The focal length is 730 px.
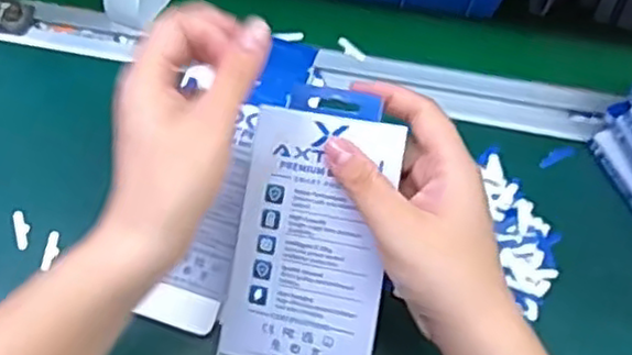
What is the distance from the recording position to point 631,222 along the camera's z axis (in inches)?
19.36

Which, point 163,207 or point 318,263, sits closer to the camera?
point 163,207

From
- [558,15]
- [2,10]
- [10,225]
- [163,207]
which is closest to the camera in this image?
[163,207]

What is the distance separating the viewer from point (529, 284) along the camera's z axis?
46.6cm

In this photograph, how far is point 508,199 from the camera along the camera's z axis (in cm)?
48.7

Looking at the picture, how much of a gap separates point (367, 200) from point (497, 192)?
14.8 cm

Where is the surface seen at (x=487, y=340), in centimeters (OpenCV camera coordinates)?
(7.7, 7.4, 36.1)

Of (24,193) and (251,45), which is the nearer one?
(251,45)

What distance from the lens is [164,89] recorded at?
1.123ft

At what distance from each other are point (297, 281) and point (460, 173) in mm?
100

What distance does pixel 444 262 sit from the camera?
36.6cm

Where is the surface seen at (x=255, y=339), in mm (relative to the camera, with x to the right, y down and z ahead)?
(-33, 86, 396)

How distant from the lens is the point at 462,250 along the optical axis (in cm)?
36.9

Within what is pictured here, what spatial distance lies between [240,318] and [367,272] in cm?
7.2

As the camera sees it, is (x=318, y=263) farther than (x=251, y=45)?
Yes

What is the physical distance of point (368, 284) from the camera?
38.9 cm

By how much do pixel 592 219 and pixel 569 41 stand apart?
0.17m

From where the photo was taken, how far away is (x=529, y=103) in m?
0.54

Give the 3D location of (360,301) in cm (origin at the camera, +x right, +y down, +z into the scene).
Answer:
(2.1, 6.3, 39.0)

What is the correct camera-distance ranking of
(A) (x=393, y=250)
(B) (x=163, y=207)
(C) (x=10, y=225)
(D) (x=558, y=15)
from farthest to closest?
(D) (x=558, y=15) > (C) (x=10, y=225) > (A) (x=393, y=250) > (B) (x=163, y=207)

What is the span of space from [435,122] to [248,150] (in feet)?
0.32

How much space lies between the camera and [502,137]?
0.52 metres

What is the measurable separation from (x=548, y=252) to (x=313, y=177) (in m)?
0.17
